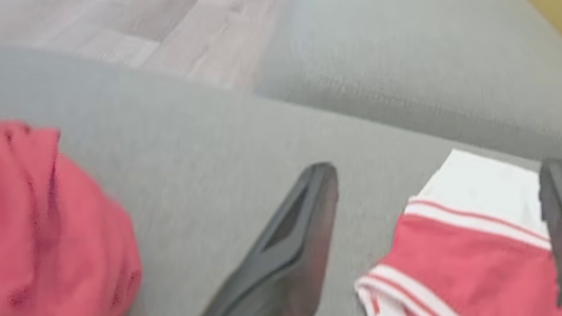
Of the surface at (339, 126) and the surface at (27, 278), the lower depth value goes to the surface at (27, 278).
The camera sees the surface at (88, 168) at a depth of 13in.
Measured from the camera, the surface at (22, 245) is 10in away.
